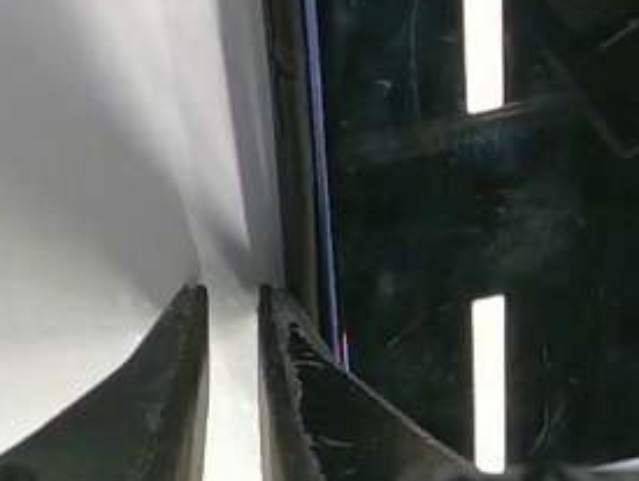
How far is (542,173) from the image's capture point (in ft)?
0.48

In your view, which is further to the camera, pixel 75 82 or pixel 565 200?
pixel 565 200

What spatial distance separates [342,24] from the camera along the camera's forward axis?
121 millimetres

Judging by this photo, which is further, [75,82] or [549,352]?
[549,352]

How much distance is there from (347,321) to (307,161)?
30mm

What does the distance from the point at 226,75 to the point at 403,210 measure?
0.115ft

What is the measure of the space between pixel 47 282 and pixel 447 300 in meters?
0.07

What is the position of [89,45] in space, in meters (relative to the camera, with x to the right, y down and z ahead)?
(-0.031, -0.026, 0.118)

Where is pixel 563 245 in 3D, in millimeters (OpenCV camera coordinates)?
(40, 1, 154)

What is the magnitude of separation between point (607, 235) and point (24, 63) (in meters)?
0.10

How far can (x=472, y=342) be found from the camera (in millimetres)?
161

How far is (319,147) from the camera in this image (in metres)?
0.13

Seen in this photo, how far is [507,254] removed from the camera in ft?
0.50

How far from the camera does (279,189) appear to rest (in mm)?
141

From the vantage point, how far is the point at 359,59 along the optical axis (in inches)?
4.92

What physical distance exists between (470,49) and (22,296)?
77 millimetres

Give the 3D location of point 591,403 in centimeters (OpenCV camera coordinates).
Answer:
(5.1, 3.1, 17.7)

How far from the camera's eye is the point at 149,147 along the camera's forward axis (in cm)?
13.0

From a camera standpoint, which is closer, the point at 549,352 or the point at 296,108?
the point at 296,108

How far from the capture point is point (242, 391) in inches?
6.48
